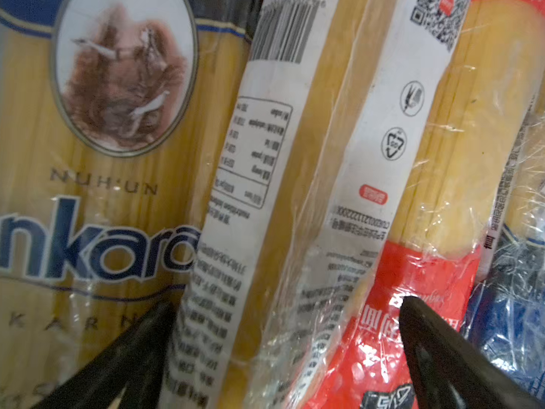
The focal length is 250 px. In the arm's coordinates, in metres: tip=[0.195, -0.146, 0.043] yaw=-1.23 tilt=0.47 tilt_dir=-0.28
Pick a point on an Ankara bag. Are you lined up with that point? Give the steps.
Ankara bag: at (85, 155)
Where the gripper would land: (286, 318)
Error right in the picture ≈ -0.062 m
Error up in the picture ≈ 0.058 m
Picture right, in the arm's axes = (cos(yaw), sin(yaw)) = (cos(-1.23), sin(-1.23)) = (0.334, -0.942)
Picture up, in the arm's axes = (-sin(yaw), cos(yaw)) = (0.942, 0.334)
Move = error right × picture right + error up × picture up = -0.062 × (0.334, -0.942) + 0.058 × (0.942, 0.334) = (0.034, 0.078) m
Target = tip + move = (0.195, -0.146) + (0.034, 0.078) = (0.229, -0.068) m
Distance to move = √(0.034² + 0.078²) = 0.085 m
Lined up (within 0.02 m)? 0.085 ≥ 0.02, so no
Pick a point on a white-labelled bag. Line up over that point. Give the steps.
White-labelled bag: at (318, 155)
Where the gripper would land: (286, 318)
Error right in the picture ≈ 0.006 m
Error up in the picture ≈ 0.057 m
Picture right, in the arm's axes = (cos(yaw), sin(yaw)) = (cos(-1.23), sin(-1.23)) = (0.334, -0.942)
Picture up, in the arm's axes = (-sin(yaw), cos(yaw)) = (0.942, 0.334)
Move = error right × picture right + error up × picture up = 0.006 × (0.334, -0.942) + 0.057 × (0.942, 0.334) = (0.056, 0.013) m
Target = tip + move = (0.195, -0.146) + (0.056, 0.013) = (0.251, -0.133) m
Distance to move = √(0.056² + 0.013²) = 0.057 m
Lined up already (within 0.02 m)? 0.057 ≥ 0.02, so no
